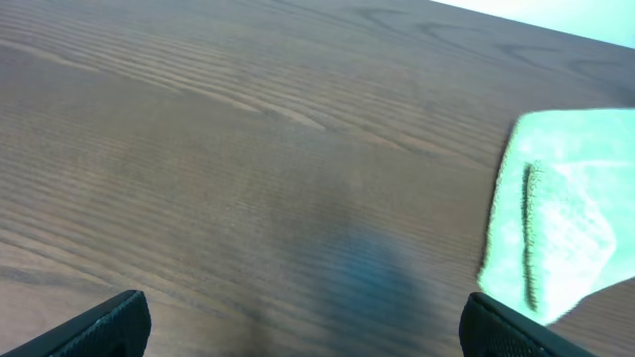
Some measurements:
fingertip advance needed to reach the green cloth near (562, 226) (millimetres) ... 162
lateral correction for the green cloth ... right
